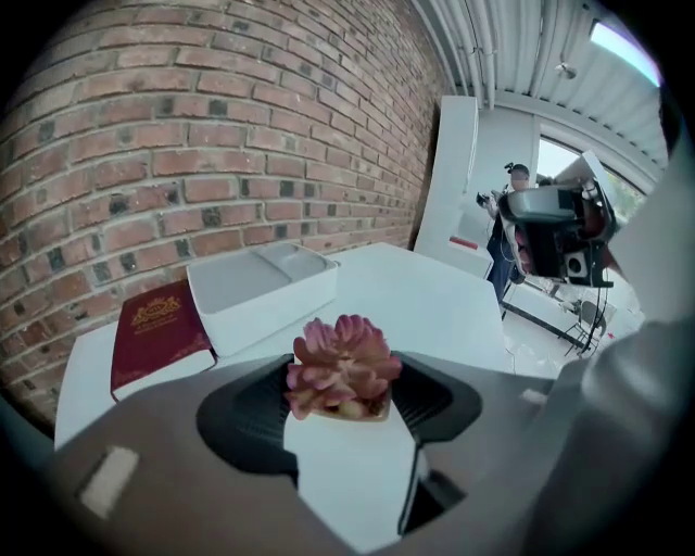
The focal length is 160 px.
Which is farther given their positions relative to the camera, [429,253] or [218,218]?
[429,253]

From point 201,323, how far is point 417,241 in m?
1.40

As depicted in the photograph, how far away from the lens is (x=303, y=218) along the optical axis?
476 mm

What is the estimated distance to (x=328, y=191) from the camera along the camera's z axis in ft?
1.65

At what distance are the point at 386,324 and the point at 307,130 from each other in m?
0.53

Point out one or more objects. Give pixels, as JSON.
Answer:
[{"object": "flowers", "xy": [340, 368]}]

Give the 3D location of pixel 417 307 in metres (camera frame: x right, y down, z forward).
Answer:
(0.177, 0.078, 0.374)

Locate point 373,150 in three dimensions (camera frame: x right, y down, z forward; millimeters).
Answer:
(119, -519, 576)

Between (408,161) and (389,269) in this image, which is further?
(408,161)

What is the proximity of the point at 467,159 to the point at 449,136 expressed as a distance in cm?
22.7

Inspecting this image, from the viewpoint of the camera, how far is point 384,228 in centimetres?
90.8

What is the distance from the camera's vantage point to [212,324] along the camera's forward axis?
0.17 metres

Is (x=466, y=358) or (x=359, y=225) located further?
(x=359, y=225)

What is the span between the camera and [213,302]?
184 mm

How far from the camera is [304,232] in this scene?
1.645ft

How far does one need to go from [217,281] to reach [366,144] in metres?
0.67

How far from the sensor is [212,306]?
6.94 inches

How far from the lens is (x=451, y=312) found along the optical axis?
37.0cm
